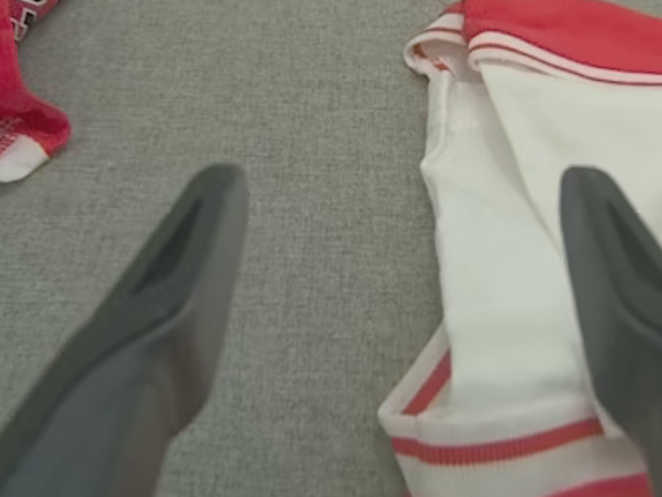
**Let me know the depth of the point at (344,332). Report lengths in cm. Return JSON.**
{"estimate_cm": 19.6}

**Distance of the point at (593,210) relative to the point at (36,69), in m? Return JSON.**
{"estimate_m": 0.215}

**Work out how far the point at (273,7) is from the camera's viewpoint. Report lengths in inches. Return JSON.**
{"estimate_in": 11.0}

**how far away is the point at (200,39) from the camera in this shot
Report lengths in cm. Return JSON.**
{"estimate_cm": 26.7}

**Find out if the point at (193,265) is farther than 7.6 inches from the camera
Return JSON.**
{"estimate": false}

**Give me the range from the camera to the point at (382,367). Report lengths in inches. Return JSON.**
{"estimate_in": 7.5}

